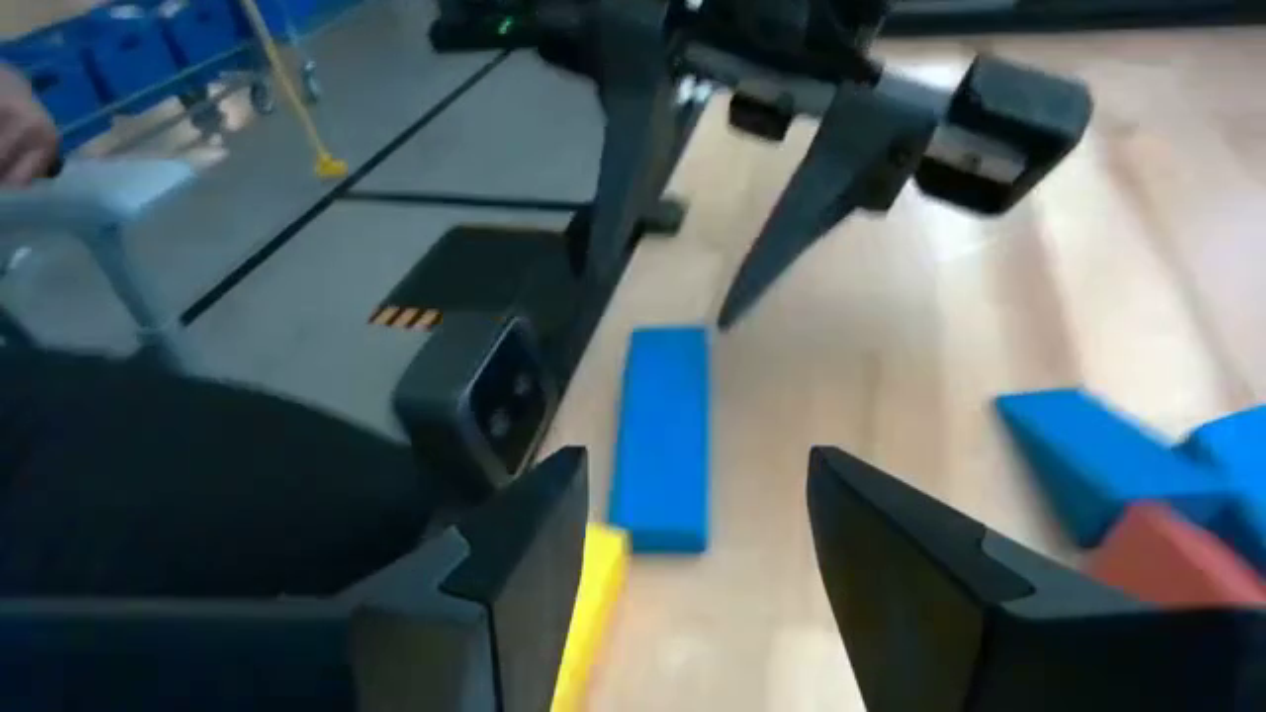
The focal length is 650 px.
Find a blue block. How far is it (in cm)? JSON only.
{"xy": [661, 445], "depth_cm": 21.0}
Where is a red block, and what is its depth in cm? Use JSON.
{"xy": [1162, 560], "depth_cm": 15.2}
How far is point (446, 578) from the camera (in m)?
0.063
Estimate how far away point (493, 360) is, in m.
0.200
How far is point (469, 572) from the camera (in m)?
0.064
